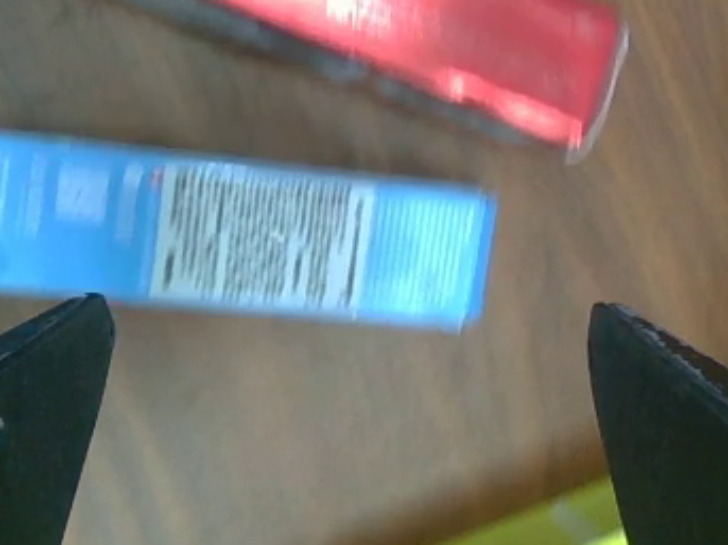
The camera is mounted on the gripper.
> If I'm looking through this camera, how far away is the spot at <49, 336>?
0.127 metres.
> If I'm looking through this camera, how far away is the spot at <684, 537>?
0.104 metres.
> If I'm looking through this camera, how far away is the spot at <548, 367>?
0.278 metres.
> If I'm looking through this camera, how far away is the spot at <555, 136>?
0.211 metres.
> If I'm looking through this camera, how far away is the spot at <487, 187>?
0.261 metres.
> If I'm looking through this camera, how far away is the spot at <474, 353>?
0.271 metres.
